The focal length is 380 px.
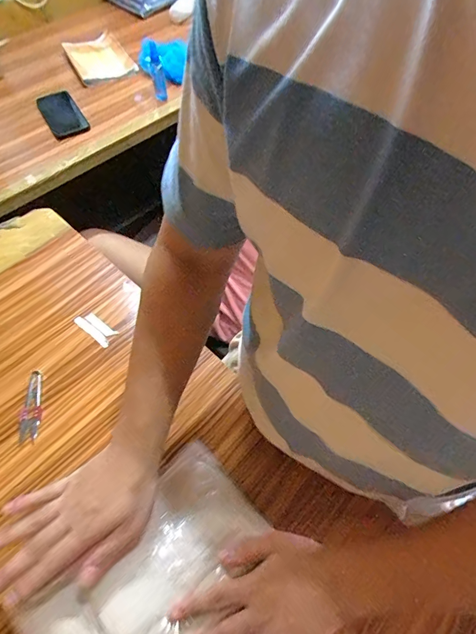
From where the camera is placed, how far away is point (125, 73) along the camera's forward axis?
0.99m

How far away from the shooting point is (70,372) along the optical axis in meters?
0.56

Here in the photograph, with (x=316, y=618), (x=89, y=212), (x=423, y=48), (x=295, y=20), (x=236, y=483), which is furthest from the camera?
(x=89, y=212)

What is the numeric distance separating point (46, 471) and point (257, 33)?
1.689 feet

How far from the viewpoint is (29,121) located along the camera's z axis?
0.88 meters

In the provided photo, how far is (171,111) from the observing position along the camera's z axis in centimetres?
93.5

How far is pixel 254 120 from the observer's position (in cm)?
21.9

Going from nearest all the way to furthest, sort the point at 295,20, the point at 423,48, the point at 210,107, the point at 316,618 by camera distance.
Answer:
the point at 423,48
the point at 295,20
the point at 210,107
the point at 316,618

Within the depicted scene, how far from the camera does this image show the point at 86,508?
0.39 m

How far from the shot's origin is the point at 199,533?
1.406 ft

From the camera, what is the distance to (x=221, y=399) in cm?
53.6

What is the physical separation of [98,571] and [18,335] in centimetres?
36.8

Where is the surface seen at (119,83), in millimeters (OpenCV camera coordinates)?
(-300, -594, 963)

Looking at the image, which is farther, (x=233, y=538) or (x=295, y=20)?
(x=233, y=538)

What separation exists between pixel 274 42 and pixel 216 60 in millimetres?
46

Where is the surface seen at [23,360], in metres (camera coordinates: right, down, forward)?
(-0.318, 0.065, 0.564)

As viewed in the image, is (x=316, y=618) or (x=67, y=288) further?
(x=67, y=288)

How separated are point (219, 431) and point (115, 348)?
20.4 centimetres

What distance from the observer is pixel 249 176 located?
24.9 centimetres

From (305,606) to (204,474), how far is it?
0.17m

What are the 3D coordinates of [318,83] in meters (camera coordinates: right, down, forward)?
(0.039, -0.115, 0.186)

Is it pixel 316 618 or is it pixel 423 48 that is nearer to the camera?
pixel 423 48

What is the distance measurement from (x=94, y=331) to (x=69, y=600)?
34.1 cm
